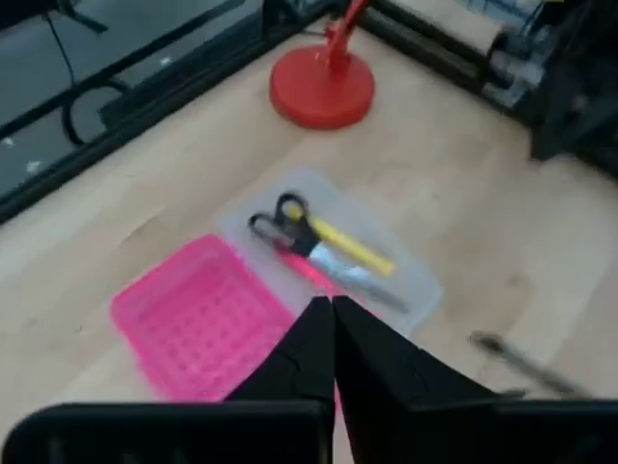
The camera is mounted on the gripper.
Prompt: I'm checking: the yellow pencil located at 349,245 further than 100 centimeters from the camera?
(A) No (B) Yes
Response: A

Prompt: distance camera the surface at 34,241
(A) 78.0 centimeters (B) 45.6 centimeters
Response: B

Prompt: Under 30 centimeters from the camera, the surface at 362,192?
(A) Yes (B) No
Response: B

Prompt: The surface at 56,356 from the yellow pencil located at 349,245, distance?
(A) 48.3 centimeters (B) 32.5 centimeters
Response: B

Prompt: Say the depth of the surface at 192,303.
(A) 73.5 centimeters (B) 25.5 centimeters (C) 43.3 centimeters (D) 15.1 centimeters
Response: C

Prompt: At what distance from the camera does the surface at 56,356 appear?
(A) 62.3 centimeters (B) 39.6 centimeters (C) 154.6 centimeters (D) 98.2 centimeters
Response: B

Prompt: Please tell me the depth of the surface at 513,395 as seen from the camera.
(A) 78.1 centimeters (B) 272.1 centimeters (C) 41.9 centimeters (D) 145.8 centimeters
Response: C

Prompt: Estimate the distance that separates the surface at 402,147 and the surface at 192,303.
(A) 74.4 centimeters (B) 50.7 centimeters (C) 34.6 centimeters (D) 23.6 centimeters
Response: C

